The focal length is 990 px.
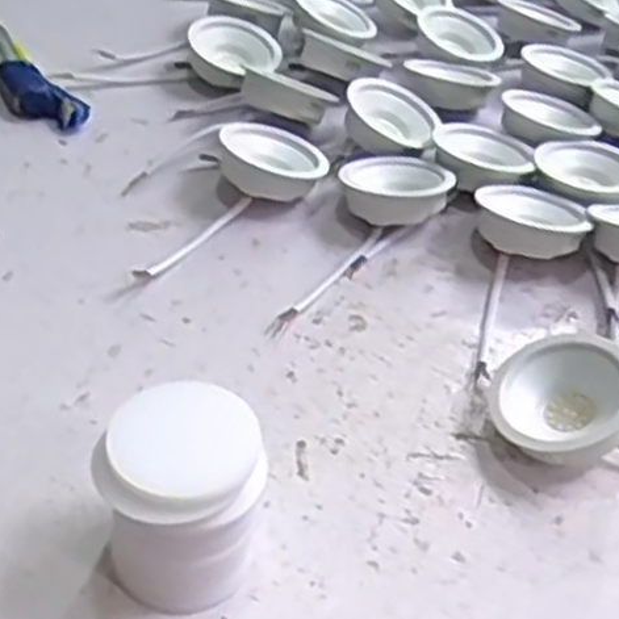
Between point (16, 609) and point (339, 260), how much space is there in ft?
0.93

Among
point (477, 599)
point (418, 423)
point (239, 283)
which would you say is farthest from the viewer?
point (239, 283)

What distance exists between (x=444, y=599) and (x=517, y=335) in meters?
0.18

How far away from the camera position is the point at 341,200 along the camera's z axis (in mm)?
645

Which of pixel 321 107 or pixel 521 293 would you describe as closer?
pixel 521 293

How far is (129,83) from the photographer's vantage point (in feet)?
2.49

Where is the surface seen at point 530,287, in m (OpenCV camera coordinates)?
(0.133, -0.014, 0.598)

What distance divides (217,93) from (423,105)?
15.6 cm

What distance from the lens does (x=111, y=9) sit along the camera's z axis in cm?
85.2

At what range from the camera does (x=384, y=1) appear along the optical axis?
842mm

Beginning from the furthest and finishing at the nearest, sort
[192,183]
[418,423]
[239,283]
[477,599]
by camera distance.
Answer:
[192,183] > [239,283] > [418,423] > [477,599]

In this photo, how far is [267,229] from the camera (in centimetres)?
62.6

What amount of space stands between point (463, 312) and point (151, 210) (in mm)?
208

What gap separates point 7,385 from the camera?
51.0 cm

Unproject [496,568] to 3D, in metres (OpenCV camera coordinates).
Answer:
(0.083, 0.115, 0.444)

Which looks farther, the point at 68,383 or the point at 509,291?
the point at 509,291

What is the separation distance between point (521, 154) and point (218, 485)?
383mm

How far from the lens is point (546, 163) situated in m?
0.68

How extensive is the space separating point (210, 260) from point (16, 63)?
0.26 m

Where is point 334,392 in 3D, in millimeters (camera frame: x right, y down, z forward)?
(13, 43, 521)

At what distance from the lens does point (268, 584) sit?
430mm

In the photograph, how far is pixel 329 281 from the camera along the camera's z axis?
59.1cm

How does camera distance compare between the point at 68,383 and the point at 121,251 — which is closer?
the point at 68,383
